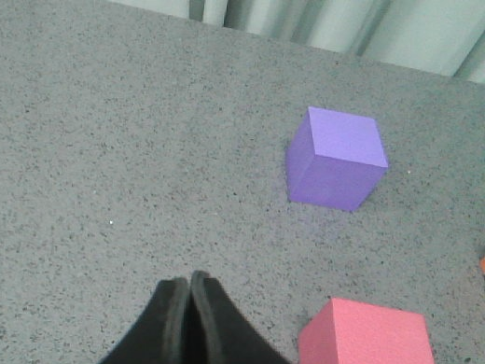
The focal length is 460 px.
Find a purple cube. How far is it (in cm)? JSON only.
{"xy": [337, 161], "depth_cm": 36.5}
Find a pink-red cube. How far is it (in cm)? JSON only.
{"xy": [366, 352], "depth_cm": 26.3}
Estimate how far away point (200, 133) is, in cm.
44.3
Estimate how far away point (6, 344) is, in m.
0.289
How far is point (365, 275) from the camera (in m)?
0.369
